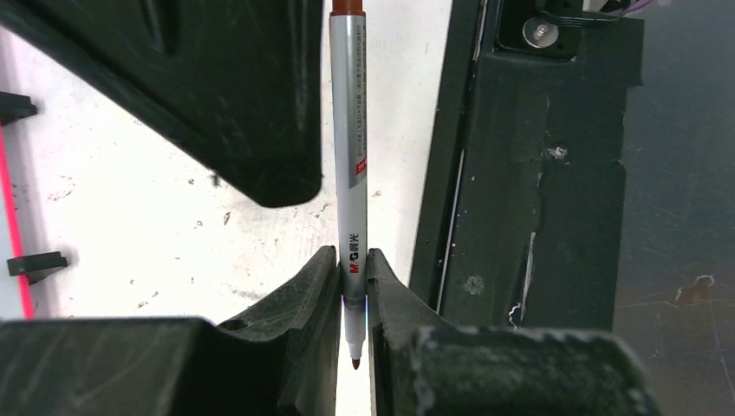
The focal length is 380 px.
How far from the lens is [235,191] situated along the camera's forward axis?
12.33 inches

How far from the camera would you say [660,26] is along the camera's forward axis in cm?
32.5

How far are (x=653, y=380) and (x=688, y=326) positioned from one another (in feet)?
0.168

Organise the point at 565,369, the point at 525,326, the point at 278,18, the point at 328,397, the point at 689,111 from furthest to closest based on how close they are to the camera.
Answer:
the point at 689,111, the point at 525,326, the point at 328,397, the point at 278,18, the point at 565,369

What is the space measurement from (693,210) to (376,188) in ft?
0.851

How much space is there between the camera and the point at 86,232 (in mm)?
311

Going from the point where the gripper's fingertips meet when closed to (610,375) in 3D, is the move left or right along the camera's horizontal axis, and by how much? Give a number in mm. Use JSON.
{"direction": "right", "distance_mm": 26}

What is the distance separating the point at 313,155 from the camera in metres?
0.079

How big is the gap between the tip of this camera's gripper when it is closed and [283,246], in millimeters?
169

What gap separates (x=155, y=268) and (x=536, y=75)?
14.17 inches

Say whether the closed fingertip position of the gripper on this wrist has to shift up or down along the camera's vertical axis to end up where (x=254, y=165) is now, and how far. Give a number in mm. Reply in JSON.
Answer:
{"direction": "up", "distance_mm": 27}

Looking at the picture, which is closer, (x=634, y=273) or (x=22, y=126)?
(x=634, y=273)

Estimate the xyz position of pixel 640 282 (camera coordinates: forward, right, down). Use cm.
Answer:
(29.5, 21.9, 5.5)

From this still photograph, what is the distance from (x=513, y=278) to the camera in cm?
29.9

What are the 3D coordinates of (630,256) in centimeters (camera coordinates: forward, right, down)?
(29.8, 21.3, 3.5)

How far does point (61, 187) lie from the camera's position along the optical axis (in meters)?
0.317

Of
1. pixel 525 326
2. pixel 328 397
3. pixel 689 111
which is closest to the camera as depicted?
pixel 328 397

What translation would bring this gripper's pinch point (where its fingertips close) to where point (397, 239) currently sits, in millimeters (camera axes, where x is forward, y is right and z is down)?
(157, 31, 5)

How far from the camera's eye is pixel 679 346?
288 mm

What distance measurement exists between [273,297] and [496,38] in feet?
1.057

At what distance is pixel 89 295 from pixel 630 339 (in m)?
0.434

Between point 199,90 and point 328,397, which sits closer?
point 199,90

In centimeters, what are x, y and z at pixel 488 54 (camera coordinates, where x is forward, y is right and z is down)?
(32.7, 10.8, -13.9)

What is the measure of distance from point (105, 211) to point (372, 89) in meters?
0.249

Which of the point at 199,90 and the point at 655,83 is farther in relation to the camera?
the point at 655,83

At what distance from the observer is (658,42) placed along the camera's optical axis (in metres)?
0.323

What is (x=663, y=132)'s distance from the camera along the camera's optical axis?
1.023ft
